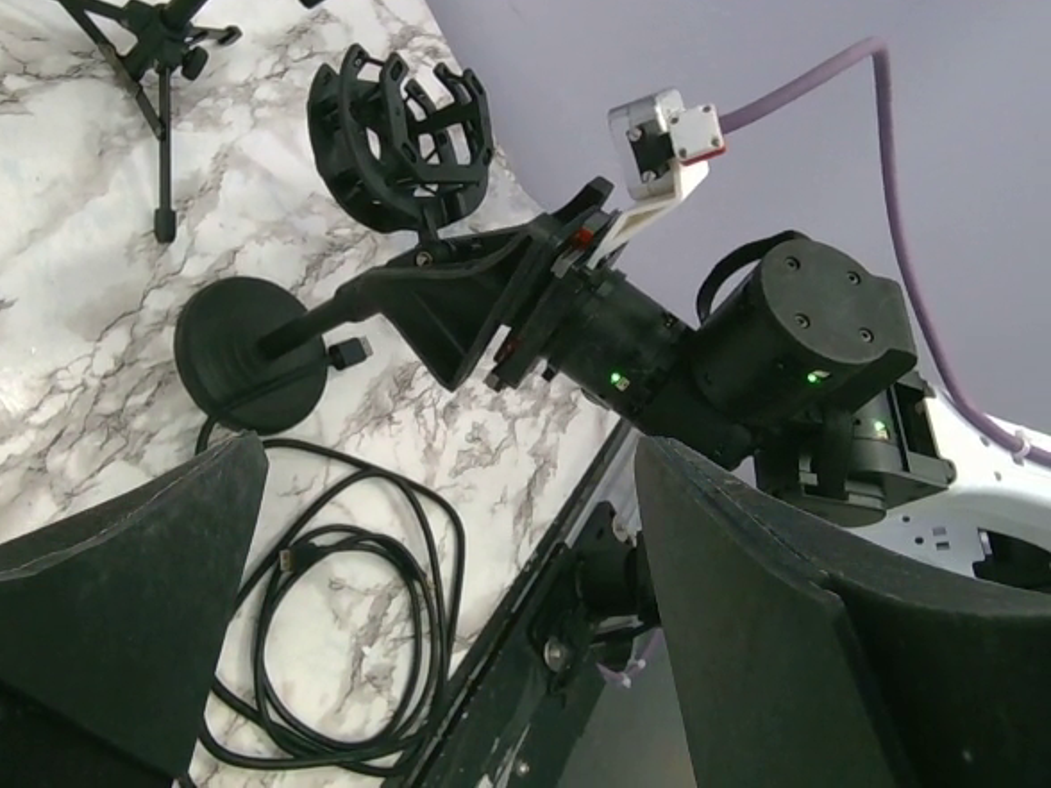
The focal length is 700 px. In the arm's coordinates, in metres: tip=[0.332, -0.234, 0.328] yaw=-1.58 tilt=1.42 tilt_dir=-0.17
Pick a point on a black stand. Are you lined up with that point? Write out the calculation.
Black stand: at (167, 47)
Where the gripper would land if lowered vertically: (2, 605)
Offset right in the picture ≈ -0.021 m, after correcting for the viewing angle (in raw pixels, the point is right of the landing spot)
Offset up in the picture ≈ 0.312 m
Picture right, in the arm's axes = (cos(yaw), sin(yaw)) = (cos(-1.58), sin(-1.58)) = (-0.009, -1.000)
Picture up, in the arm's axes = (-sin(yaw), cos(yaw)) = (1.000, -0.009)
Move = offset right × picture right + offset up × picture up = -0.021 × (-0.009, -1.000) + 0.312 × (1.000, -0.009) = (0.312, 0.018) m
Target = tip + move = (0.332, -0.234) + (0.312, 0.018) = (0.644, -0.216) m
Length of the move = √(0.312² + 0.018²) = 0.313 m
Lined up (within 0.02 m)? 0.313 ≥ 0.02, so no
